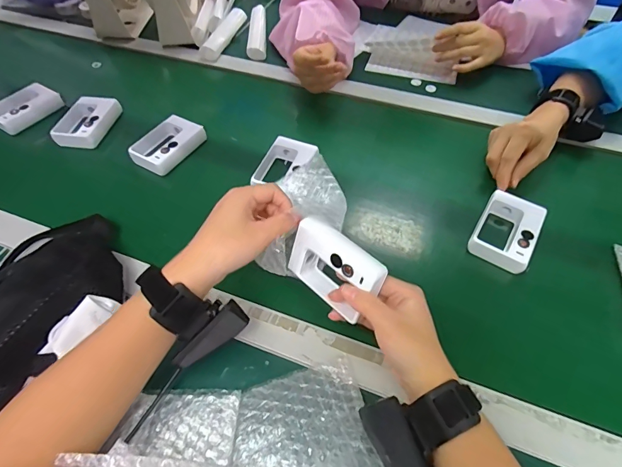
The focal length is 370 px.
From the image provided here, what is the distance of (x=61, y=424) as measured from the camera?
29.6 centimetres

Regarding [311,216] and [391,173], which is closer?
[311,216]

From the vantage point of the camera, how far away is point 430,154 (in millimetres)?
924

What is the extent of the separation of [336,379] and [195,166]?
1.226ft

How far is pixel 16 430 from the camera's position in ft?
0.939

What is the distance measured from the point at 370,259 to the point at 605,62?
0.488 meters

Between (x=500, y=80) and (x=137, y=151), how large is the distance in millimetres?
608

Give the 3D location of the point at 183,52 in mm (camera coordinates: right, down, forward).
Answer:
(-251, -360, 730)

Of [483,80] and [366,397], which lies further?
[483,80]

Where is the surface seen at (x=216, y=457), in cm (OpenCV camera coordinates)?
(-7.8, 18.6, 32.7)

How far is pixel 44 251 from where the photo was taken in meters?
0.392

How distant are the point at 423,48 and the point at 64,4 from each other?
764mm

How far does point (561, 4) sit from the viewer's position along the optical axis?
625mm

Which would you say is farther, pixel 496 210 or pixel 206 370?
pixel 496 210

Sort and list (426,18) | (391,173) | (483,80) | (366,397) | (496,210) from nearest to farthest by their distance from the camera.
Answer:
(366,397)
(496,210)
(483,80)
(426,18)
(391,173)

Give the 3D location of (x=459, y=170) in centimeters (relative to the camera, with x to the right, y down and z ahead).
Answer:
(36.9, -15.8, 90.9)

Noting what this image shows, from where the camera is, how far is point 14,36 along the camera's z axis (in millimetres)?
856

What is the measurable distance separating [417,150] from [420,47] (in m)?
0.324

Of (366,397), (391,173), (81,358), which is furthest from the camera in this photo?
(391,173)

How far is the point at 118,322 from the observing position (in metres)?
0.319

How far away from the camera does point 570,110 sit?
0.516m

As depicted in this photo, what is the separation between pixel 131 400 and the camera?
0.330 metres

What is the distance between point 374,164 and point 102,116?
2.030 feet
